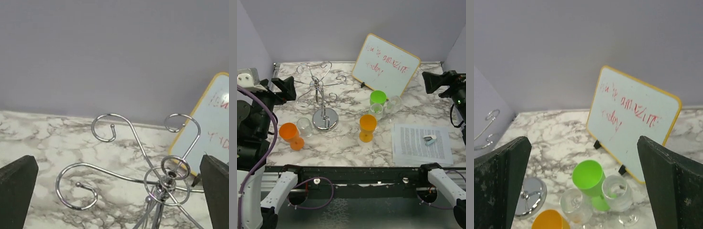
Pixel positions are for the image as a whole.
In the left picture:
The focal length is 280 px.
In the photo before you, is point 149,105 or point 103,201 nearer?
point 103,201

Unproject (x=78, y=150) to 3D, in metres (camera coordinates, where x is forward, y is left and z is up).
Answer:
(0.760, 0.098, -0.099)

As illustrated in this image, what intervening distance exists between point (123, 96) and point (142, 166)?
0.214m

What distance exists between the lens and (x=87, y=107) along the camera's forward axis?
84.5cm

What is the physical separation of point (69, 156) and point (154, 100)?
0.298 meters

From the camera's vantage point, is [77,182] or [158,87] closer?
[77,182]

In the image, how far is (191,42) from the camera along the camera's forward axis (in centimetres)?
70.3

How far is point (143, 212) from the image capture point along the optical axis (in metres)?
0.646

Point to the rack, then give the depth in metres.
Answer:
(165, 184), 0.312 metres

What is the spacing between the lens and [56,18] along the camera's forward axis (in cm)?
66.0

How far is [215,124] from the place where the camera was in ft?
2.382

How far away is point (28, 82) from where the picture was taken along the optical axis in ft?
2.561

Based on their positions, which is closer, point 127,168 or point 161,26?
point 161,26

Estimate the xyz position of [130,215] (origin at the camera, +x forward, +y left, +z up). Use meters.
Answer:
(0.638, -0.038, -0.237)

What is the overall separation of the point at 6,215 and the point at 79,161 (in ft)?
2.048

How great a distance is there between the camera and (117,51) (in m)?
0.720

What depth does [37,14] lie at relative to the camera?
2.144 feet

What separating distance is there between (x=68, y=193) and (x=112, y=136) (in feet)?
0.756
